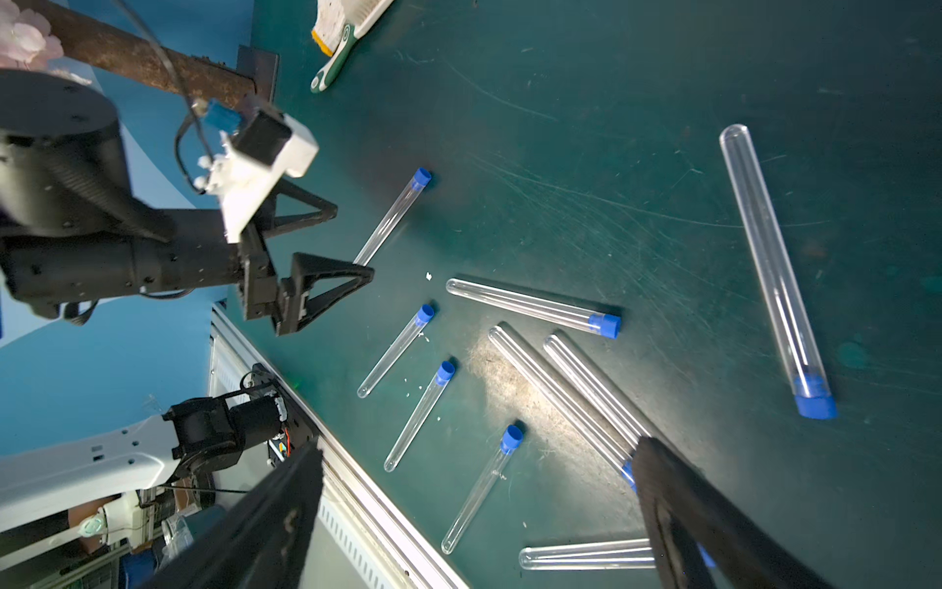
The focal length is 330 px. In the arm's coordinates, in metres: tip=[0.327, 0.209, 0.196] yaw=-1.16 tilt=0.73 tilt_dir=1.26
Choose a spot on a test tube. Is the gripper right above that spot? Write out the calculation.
Test tube: pixel (770, 254)
Spot straight below the gripper: (611, 347)
Error right in the picture ≈ 0.089 m
Error up in the picture ≈ 0.062 m
Picture right, in the arm's axes = (cos(yaw), sin(yaw)) = (cos(-1.16), sin(-1.16)) = (0.399, -0.917)
Picture up, in the arm's axes = (-sin(yaw), cos(yaw)) = (0.917, 0.399)
Move = error right * picture right + error up * picture up = 0.089 * (0.399, -0.917) + 0.062 * (0.917, 0.399) = (0.092, -0.057) m
New position = tip + move = (0.327, 0.209) + (0.092, -0.057) = (0.419, 0.152) m
Distance to move = sqrt(0.092^2 + (-0.057)^2) = 0.108 m
Lined up (within 0.02 m)? 0.108 >= 0.02, so no
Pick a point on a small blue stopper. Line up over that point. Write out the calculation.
Small blue stopper: pixel (511, 438)
Spot straight below the gripper: (611, 347)
Error right in the picture ≈ -0.080 m
Error up in the picture ≈ -0.083 m
Picture right, in the arm's axes = (cos(yaw), sin(yaw)) = (cos(-1.16), sin(-1.16)) = (0.399, -0.917)
Picture up, in the arm's axes = (-sin(yaw), cos(yaw)) = (0.917, 0.399)
Move = error right * picture right + error up * picture up = -0.080 * (0.399, -0.917) + (-0.083) * (0.917, 0.399) = (-0.108, 0.040) m
New position = tip + move = (0.327, 0.209) + (-0.108, 0.040) = (0.219, 0.249) m
Distance to move = sqrt((-0.108)^2 + 0.040^2) = 0.115 m
Lined up before moving (within 0.02 m)? 0.115 >= 0.02, so no
